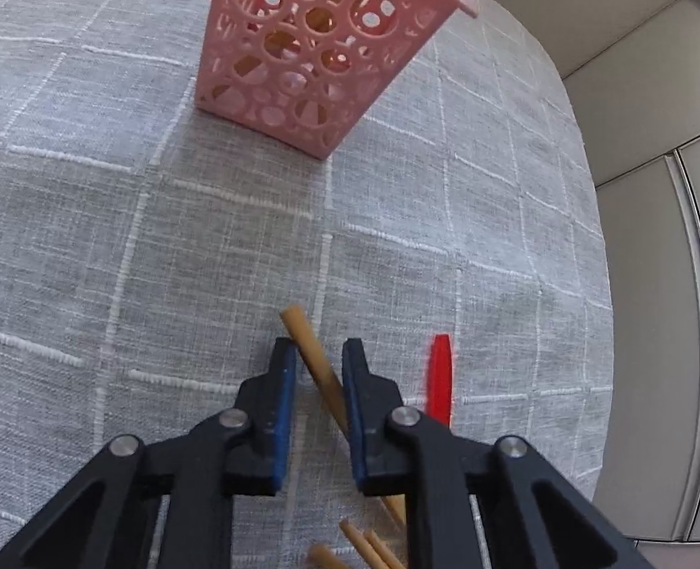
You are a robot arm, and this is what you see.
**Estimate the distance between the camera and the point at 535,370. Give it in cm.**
18.9

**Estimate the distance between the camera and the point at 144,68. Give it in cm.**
11.8

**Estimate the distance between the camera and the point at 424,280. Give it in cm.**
16.1

